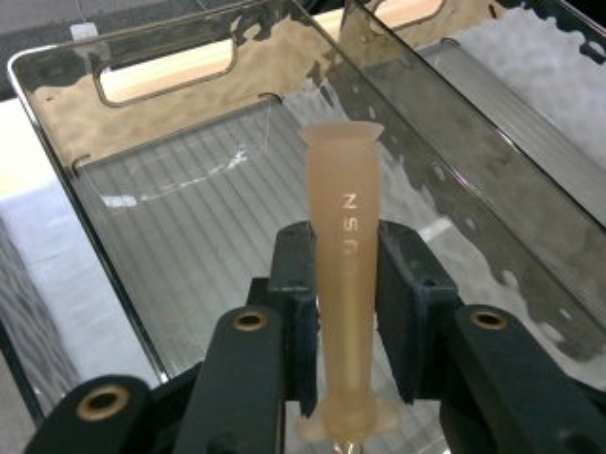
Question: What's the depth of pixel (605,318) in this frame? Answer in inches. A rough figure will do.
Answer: ~8 inches

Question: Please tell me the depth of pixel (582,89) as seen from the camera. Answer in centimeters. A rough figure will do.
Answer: ~30 centimeters

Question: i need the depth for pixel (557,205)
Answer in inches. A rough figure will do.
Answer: ~8 inches

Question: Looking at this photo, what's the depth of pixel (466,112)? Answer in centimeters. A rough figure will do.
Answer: ~22 centimeters

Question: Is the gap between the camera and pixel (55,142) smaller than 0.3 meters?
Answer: yes

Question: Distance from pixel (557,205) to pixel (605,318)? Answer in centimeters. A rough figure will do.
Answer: ~7 centimeters

